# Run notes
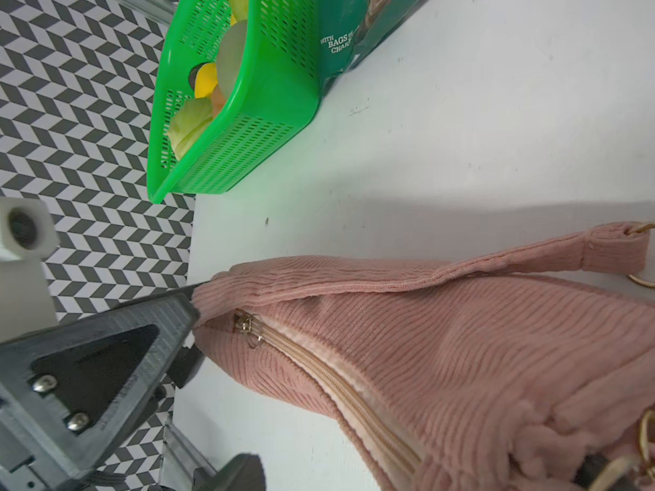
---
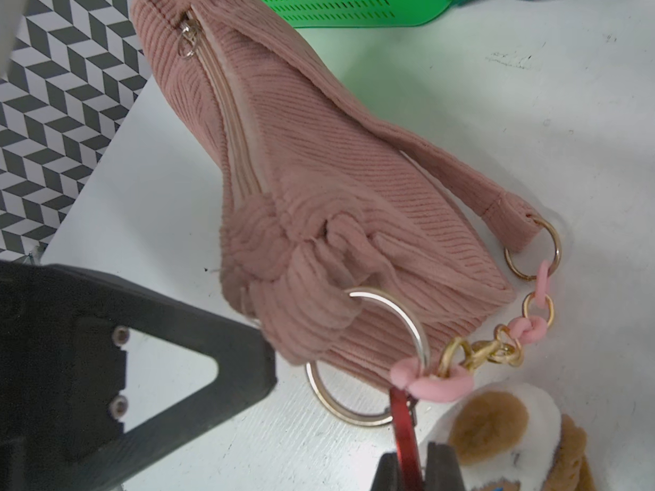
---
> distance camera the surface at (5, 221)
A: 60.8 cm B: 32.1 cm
A
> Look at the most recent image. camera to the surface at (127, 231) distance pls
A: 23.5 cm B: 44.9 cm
B
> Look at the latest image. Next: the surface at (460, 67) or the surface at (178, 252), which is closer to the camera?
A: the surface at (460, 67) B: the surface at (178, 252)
A
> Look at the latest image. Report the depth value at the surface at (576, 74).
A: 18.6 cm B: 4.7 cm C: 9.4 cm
A
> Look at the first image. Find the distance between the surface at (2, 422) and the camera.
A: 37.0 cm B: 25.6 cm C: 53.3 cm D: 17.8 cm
D
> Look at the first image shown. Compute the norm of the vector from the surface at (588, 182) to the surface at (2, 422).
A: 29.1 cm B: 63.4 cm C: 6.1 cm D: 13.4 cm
A
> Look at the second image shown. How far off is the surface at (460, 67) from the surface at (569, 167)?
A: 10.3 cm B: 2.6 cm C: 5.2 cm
A
